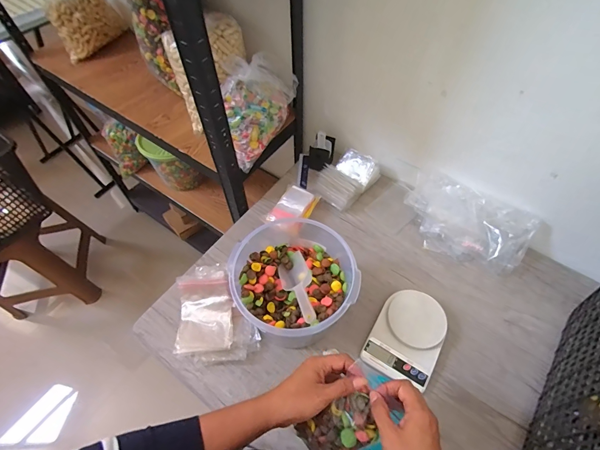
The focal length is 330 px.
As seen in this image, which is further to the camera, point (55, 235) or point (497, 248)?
point (55, 235)

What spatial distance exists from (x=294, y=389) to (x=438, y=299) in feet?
1.378

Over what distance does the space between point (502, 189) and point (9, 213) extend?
54.41 inches

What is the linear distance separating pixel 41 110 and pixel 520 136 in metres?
2.775

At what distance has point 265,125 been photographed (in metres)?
0.763

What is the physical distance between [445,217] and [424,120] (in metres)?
0.225

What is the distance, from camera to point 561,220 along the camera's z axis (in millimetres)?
687

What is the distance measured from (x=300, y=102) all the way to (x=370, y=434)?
75.1 cm

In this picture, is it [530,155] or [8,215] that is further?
[8,215]

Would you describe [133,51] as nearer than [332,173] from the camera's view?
No

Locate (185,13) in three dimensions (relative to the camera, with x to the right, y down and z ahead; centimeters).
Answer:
(-17.0, -31.3, 48.4)

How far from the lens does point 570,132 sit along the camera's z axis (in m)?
0.585

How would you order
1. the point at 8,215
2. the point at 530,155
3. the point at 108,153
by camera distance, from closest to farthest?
the point at 530,155 → the point at 8,215 → the point at 108,153

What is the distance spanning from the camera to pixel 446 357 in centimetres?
64.1

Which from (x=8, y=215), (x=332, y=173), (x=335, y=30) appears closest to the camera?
(x=335, y=30)

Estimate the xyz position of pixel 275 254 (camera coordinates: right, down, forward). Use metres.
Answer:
(-0.048, 0.057, 0.631)

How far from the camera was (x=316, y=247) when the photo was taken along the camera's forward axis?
2.115ft

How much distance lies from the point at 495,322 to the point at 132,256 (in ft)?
5.658

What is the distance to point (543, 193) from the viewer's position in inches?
26.01

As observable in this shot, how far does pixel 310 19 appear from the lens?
2.301ft

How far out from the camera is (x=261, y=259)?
0.615 metres

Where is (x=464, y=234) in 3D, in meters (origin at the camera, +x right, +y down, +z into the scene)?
(0.371, 0.022, 0.738)

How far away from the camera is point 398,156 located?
84.5cm
